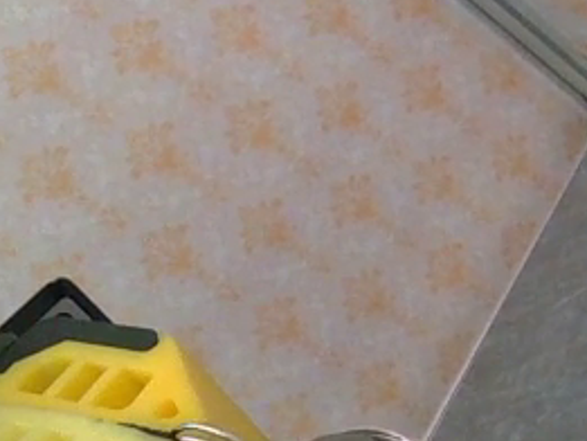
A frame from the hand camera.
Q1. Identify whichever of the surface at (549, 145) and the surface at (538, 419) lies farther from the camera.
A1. the surface at (549, 145)

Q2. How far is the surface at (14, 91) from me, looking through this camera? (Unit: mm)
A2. 809 millimeters

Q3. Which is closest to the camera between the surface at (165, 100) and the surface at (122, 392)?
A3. the surface at (122, 392)

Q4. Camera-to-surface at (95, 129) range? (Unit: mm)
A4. 824 millimeters

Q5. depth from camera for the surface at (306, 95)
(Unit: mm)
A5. 877 millimeters

